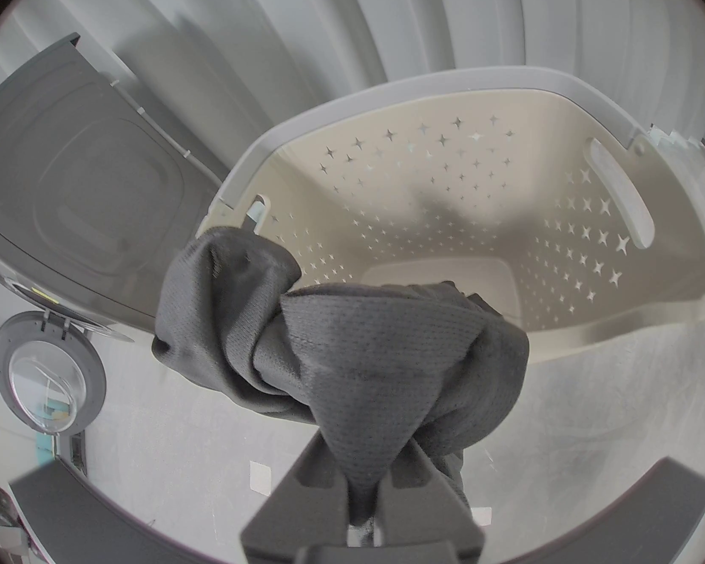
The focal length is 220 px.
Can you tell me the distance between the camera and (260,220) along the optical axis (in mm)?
262

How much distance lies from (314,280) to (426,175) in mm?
232

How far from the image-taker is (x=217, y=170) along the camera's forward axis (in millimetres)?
557

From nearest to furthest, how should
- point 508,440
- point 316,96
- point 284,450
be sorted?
1. point 508,440
2. point 284,450
3. point 316,96

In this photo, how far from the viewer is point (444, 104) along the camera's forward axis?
18.4 centimetres

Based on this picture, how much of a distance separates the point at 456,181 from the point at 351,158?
14.7 centimetres

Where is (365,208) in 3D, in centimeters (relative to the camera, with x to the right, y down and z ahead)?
(2.1, -12.2, 35.6)

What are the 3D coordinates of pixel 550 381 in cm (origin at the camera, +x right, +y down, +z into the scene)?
(34.2, 17.2, 27.8)

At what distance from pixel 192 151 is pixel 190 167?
0.397 ft

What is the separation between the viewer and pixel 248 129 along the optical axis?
0.533 metres

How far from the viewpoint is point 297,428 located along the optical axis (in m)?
0.423

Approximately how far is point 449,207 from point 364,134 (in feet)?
0.570

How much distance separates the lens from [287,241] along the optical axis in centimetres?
30.1

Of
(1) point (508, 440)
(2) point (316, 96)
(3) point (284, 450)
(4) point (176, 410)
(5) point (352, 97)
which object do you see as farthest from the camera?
(4) point (176, 410)

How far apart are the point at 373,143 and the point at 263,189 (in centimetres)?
14.9

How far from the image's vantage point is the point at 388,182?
0.300m

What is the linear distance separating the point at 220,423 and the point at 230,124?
85.9cm

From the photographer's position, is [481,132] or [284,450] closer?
[481,132]

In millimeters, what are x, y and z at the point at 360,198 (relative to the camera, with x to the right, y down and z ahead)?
(12, -133, 338)

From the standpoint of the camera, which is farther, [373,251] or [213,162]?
[213,162]

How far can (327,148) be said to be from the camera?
0.260 meters

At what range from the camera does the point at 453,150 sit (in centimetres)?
23.2

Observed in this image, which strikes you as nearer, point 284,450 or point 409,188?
point 409,188
